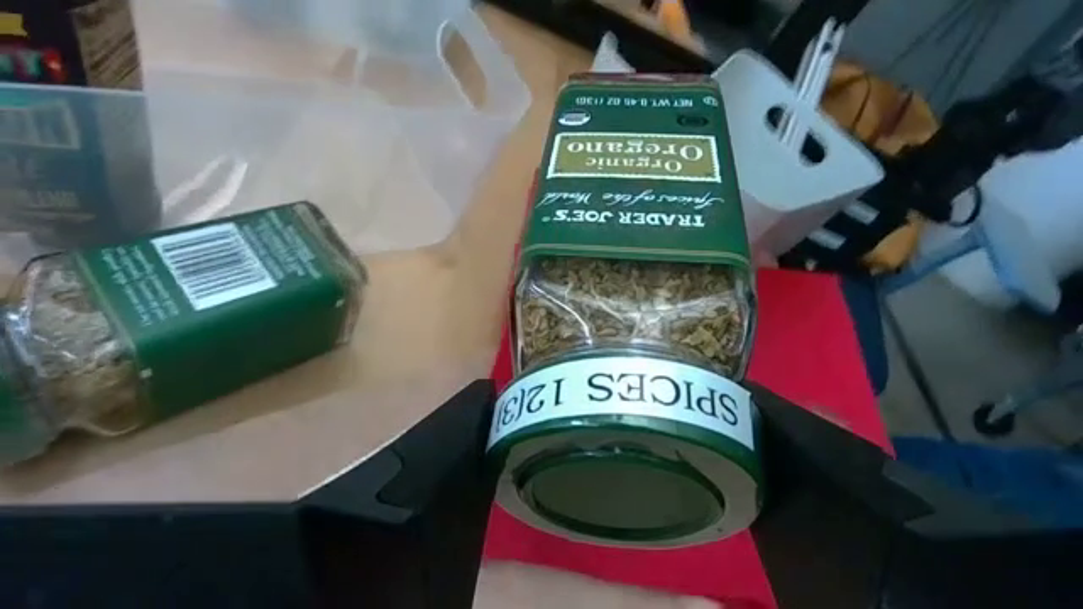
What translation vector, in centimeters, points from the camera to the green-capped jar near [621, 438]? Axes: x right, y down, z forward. (1.0, 1.7, 7.3)
